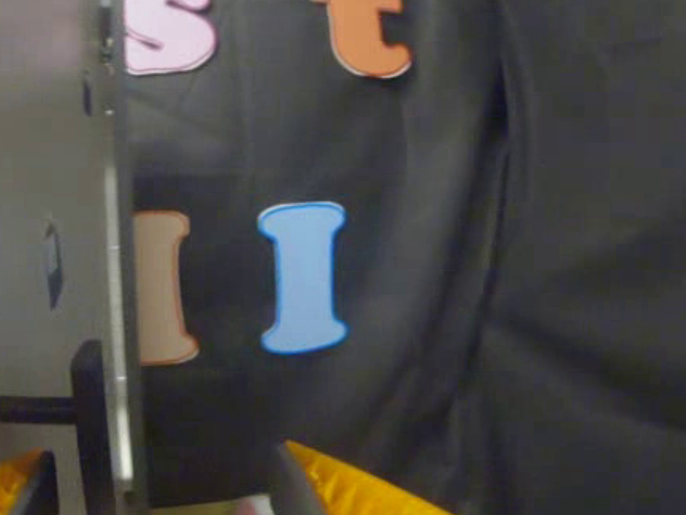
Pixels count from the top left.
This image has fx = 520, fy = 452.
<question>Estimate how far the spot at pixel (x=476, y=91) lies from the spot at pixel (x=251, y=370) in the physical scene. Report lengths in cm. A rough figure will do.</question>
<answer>About 81 cm.</answer>
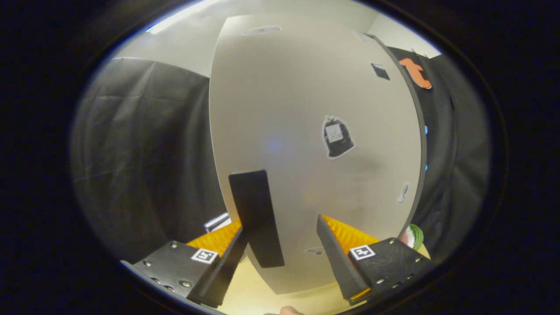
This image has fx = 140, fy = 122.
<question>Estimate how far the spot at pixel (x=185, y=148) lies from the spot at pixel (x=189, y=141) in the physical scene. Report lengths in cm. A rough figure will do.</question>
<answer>About 5 cm.</answer>
